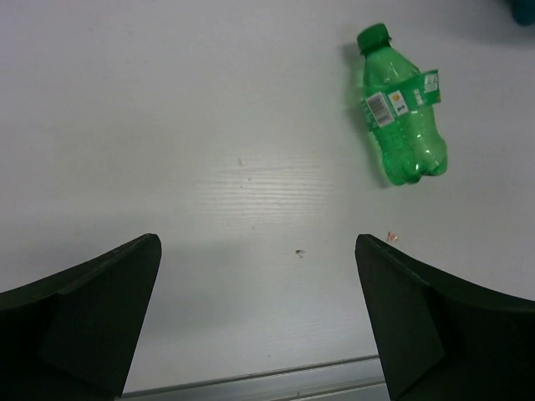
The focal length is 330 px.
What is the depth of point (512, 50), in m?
0.403
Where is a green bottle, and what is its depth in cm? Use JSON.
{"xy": [399, 95], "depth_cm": 30.1}
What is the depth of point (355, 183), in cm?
34.6
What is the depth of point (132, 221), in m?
0.294
